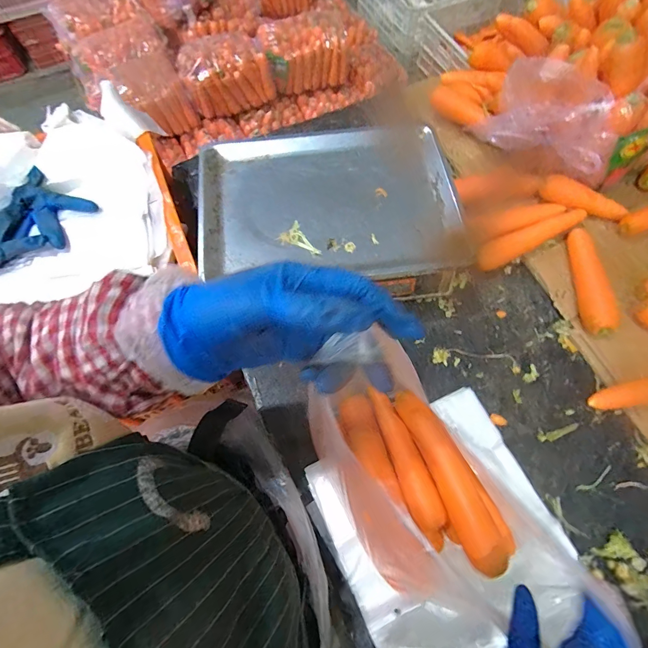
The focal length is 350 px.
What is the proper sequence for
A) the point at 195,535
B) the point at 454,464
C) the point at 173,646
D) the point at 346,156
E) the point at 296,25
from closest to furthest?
the point at 173,646 < the point at 195,535 < the point at 454,464 < the point at 346,156 < the point at 296,25

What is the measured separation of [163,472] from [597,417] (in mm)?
492

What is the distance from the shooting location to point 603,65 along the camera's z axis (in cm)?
42.6

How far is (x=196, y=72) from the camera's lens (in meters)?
1.19

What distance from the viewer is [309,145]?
49.4 centimetres

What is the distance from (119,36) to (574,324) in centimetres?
171.6

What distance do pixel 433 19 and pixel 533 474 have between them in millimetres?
1776

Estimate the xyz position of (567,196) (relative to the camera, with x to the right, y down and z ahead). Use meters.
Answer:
(0.356, -0.186, 0.512)

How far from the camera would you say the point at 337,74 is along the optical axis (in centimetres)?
131.3

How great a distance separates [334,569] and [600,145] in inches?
23.94

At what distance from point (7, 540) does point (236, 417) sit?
11.82 inches

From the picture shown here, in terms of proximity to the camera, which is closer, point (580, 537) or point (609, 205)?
point (580, 537)

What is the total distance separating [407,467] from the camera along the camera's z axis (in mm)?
375

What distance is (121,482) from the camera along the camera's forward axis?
197 mm

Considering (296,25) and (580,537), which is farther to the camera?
(296,25)

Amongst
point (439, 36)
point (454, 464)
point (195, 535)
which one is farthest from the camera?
point (439, 36)

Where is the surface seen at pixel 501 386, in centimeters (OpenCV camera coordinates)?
(23.4, 8.3, 46.3)

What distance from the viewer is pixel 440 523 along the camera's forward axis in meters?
0.35

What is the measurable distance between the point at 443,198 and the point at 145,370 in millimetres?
407

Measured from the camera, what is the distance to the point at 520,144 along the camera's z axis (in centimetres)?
51.7

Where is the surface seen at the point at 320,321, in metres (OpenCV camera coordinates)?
(-0.002, -0.001, 0.174)

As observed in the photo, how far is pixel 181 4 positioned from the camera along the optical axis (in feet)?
3.96

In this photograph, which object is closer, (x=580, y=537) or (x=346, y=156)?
(x=580, y=537)
